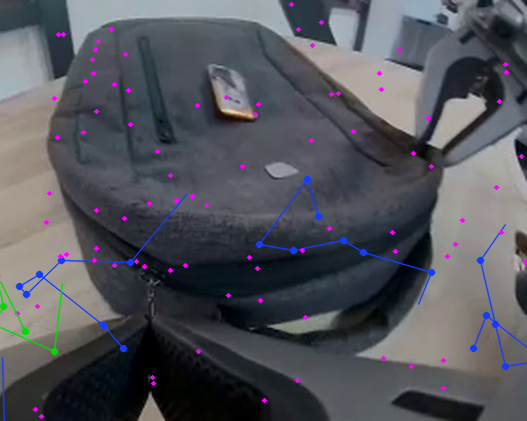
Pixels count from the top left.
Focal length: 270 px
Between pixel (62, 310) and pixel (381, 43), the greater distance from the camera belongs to pixel (381, 43).
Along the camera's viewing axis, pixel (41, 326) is 4.4 inches out.
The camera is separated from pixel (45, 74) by 21.0 inches.
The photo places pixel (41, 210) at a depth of 6.4 inches.
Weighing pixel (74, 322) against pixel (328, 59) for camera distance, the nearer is pixel (74, 322).
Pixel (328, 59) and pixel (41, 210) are 28.0 inches apart.
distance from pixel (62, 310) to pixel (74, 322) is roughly 0.4 inches
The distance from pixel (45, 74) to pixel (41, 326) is 30.2 inches.
